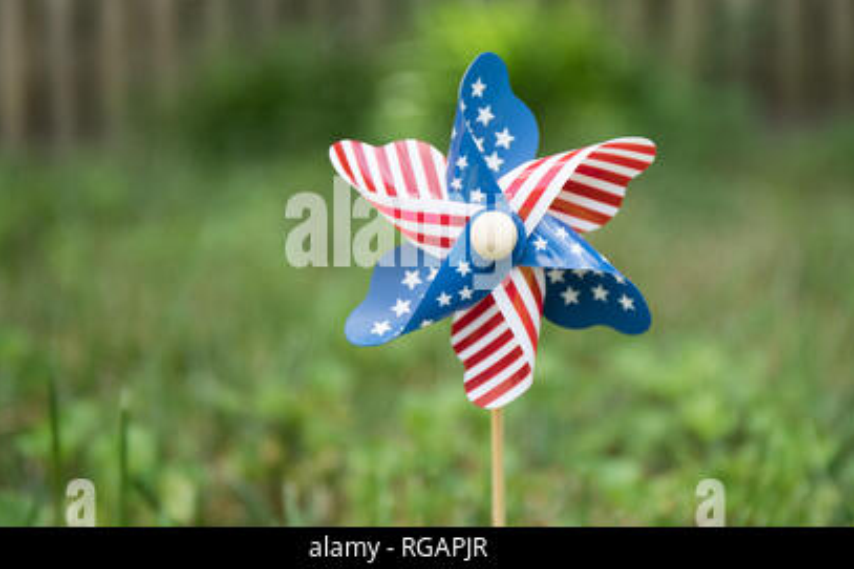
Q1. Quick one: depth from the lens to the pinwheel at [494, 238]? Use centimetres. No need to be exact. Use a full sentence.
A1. The camera sees the pinwheel at [494, 238] at a depth of 48 centimetres.

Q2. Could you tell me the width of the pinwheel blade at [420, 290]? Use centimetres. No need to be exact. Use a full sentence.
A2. To fit around the pinwheel blade at [420, 290], the fingers should spread 3 centimetres.

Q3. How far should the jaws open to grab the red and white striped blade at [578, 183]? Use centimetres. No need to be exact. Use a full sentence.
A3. The physical width of the red and white striped blade at [578, 183] comes out to 3 centimetres.

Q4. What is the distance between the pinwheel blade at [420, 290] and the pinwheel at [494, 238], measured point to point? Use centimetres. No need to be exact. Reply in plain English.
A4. Straight-line distance, the pinwheel blade at [420, 290] to the pinwheel at [494, 238]: 4 centimetres.

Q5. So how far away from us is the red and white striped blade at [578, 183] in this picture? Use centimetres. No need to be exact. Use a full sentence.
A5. From the viewpoint of this photo, the red and white striped blade at [578, 183] is 51 centimetres away.

